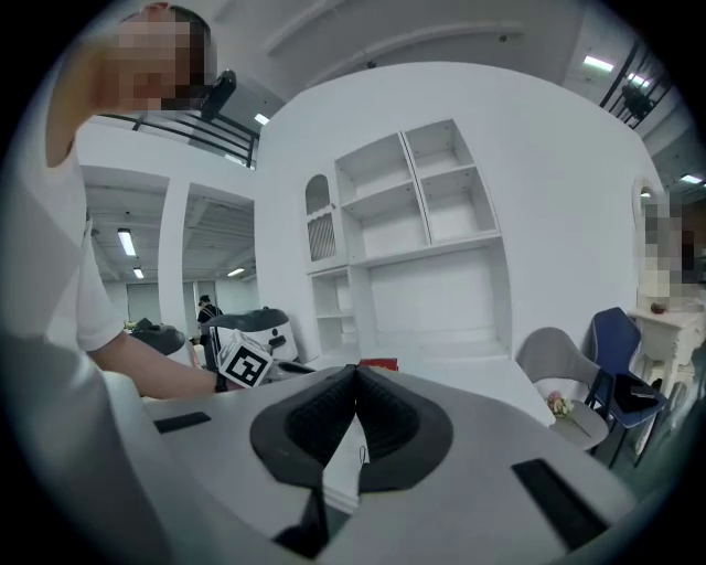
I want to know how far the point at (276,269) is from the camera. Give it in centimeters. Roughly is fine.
~152 centimeters

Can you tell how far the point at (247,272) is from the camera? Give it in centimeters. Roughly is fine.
~499 centimeters

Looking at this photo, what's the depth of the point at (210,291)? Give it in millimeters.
~4928 millimeters

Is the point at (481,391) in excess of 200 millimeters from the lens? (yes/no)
Yes

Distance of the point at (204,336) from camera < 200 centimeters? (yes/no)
Yes

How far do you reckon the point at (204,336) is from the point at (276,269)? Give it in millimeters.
~849 millimeters

